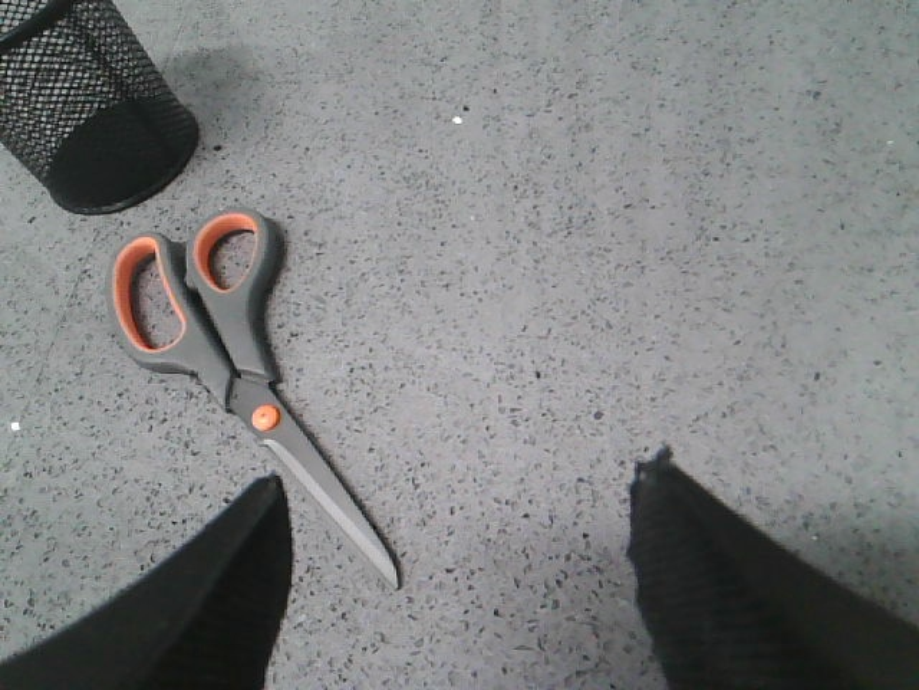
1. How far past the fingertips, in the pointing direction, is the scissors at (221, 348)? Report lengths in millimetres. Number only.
172
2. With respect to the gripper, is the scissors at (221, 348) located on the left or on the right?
left
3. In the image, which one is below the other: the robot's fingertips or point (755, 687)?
point (755, 687)
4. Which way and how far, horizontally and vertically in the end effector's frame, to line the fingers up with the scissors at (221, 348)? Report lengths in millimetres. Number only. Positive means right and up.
(-98, -38)
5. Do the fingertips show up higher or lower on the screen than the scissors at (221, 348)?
lower
